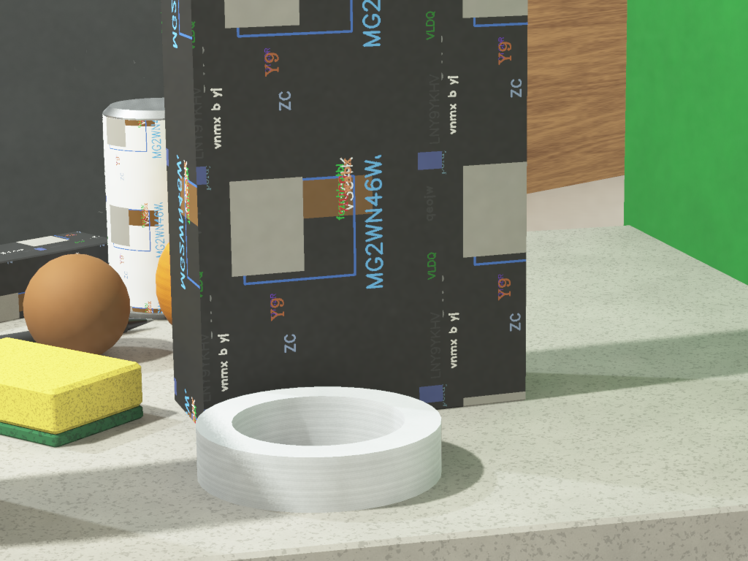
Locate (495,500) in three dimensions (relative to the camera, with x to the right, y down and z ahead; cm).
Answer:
(5.1, 9.2, 83.4)

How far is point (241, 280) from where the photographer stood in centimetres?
92.0

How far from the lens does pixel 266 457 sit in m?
0.821

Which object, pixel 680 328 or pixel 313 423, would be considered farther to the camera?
pixel 680 328

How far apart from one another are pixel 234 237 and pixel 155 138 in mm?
229

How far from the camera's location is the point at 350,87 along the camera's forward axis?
0.918m

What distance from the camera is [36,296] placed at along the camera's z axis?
104.3 centimetres

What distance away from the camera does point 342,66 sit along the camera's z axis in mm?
915

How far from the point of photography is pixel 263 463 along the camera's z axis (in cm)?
82.2

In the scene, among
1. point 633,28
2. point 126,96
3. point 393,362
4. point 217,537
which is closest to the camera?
point 217,537

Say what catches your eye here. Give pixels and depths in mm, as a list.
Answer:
- sponge [64, 393]: 912 mm

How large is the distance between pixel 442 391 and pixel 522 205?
0.098m

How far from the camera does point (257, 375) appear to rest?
93.2 centimetres

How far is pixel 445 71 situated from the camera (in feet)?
3.057

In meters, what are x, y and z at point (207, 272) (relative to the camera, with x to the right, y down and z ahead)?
(-0.076, -0.004, 0.914)

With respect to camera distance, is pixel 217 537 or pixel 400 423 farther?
pixel 400 423

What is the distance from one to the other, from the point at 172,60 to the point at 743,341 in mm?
363

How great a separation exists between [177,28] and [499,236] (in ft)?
0.600
